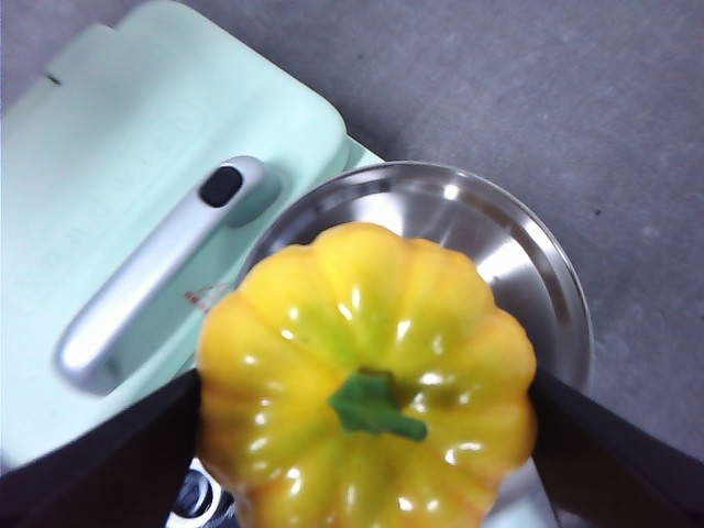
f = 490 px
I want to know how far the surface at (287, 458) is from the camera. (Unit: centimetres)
about 8.8 cm
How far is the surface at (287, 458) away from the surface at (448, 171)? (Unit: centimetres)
about 16.1 cm
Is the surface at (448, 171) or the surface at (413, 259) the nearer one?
the surface at (413, 259)
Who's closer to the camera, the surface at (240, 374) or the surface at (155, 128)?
the surface at (240, 374)
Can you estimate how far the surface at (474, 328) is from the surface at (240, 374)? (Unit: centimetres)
about 4.6 cm
